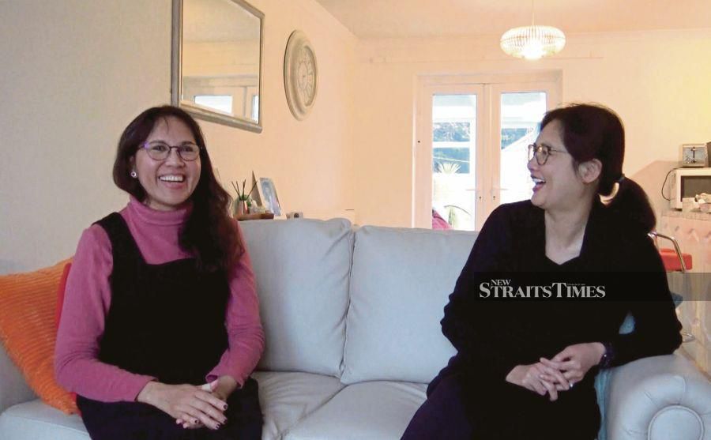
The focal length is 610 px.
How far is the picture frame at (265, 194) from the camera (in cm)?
388.3
